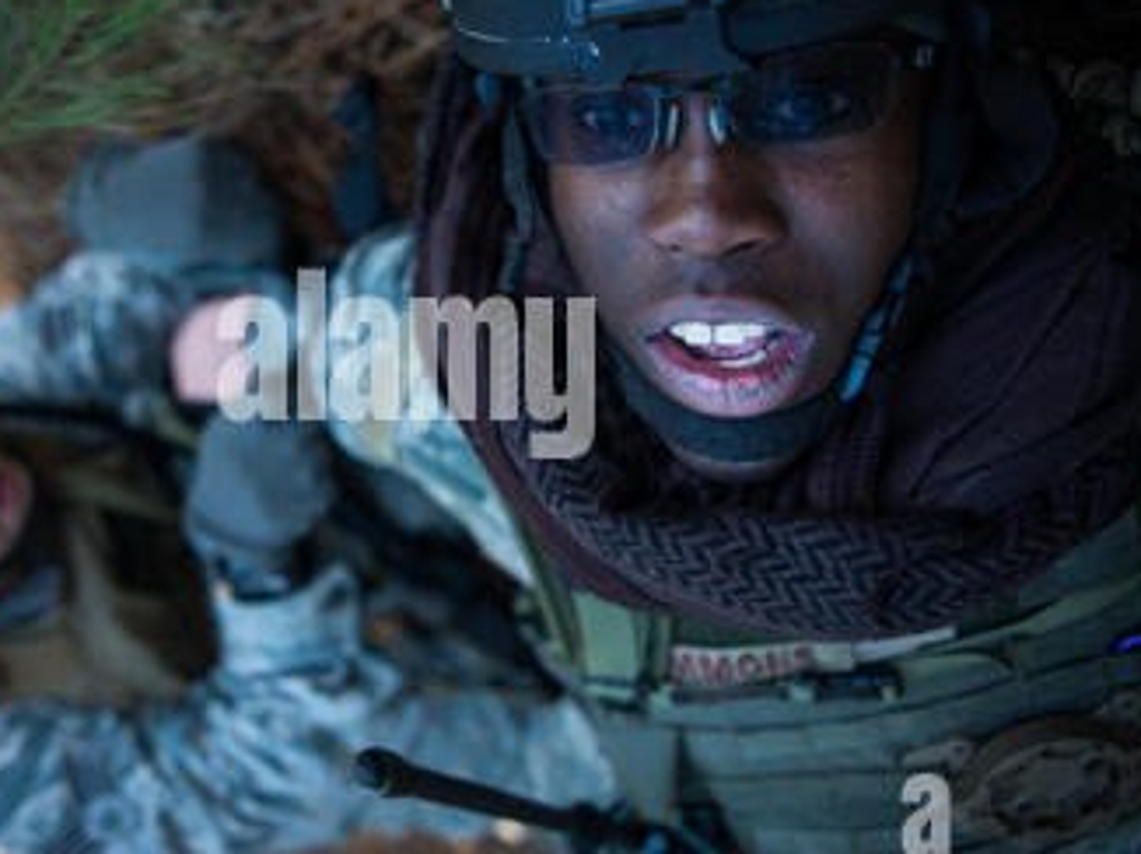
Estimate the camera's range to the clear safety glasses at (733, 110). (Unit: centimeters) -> 51.9 cm
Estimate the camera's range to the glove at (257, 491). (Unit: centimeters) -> 77.8 cm
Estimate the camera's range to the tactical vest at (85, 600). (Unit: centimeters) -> 88.6 cm
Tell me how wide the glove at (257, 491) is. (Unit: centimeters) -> 9.8 cm
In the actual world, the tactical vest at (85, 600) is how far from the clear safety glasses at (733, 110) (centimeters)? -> 55.9 cm
